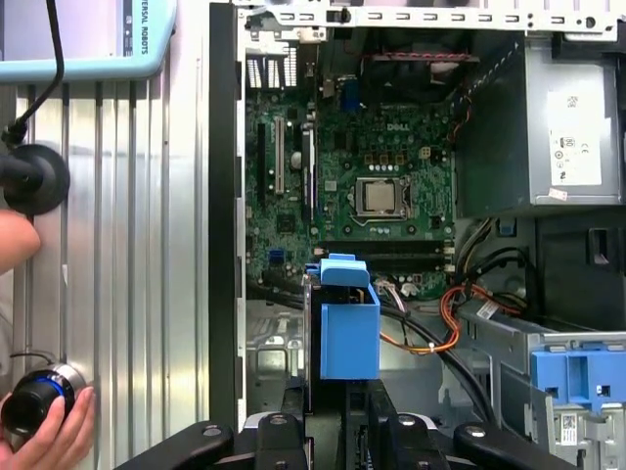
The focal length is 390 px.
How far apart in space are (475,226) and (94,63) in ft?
1.561

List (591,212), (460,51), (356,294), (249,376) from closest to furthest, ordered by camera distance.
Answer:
(356,294) → (460,51) → (591,212) → (249,376)

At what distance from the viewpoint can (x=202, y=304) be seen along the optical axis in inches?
17.76

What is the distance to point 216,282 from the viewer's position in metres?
0.287

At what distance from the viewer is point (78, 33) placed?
1.420ft

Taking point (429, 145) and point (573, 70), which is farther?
point (429, 145)

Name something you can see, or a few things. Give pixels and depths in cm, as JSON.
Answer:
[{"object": "motherboard", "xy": [362, 147], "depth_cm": 45.4}, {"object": "disk", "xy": [349, 328], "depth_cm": 13.1}]

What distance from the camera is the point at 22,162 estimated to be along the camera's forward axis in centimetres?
42.0

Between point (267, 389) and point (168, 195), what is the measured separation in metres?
0.257

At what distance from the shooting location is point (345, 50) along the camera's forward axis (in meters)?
0.340

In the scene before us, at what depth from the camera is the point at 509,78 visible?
345mm

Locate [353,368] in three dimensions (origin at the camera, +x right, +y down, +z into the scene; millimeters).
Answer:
(14, 44, 131)

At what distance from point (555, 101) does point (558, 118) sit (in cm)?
1.5

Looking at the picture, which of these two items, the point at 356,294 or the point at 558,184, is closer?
the point at 356,294

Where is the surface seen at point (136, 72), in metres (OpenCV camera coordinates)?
(-0.197, -0.186, 0.427)

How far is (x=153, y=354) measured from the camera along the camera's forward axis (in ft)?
1.483

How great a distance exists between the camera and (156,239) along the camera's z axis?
1.500 feet

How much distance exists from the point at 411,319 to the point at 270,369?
17.8 cm
